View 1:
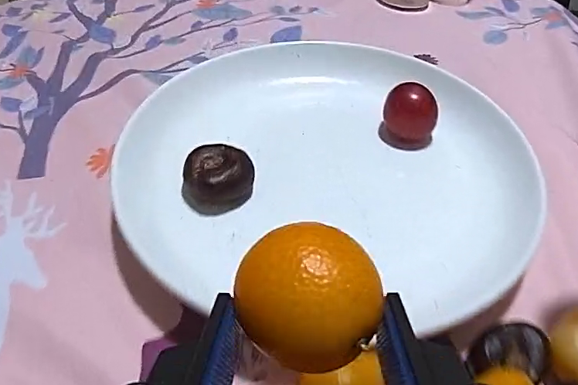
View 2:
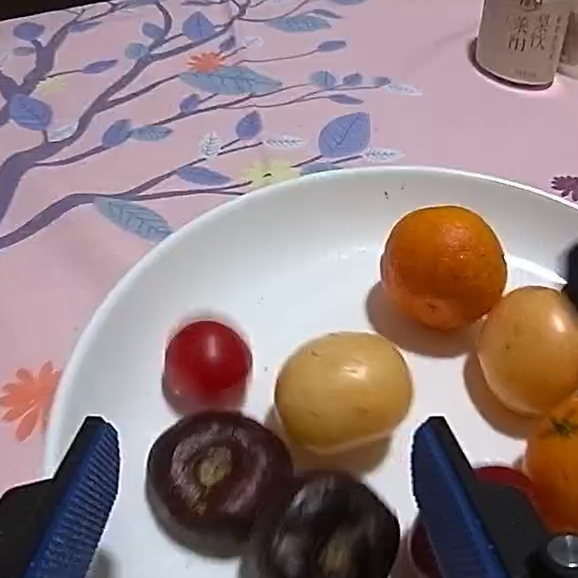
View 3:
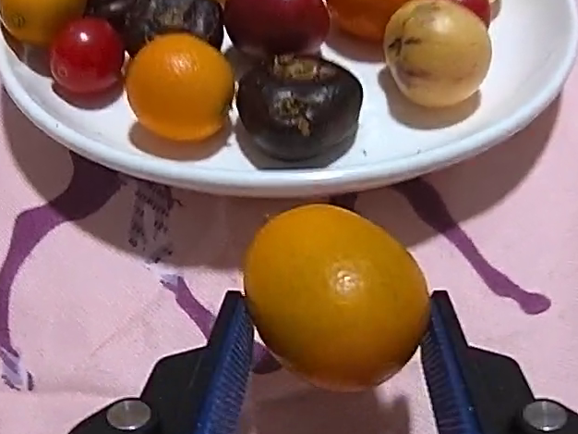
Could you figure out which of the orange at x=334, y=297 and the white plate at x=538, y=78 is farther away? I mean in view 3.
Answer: white plate
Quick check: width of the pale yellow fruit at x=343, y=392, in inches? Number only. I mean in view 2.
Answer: 1.7
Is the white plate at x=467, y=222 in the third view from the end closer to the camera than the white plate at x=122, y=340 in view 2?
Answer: no
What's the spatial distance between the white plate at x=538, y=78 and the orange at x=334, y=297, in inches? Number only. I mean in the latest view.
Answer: 5.4
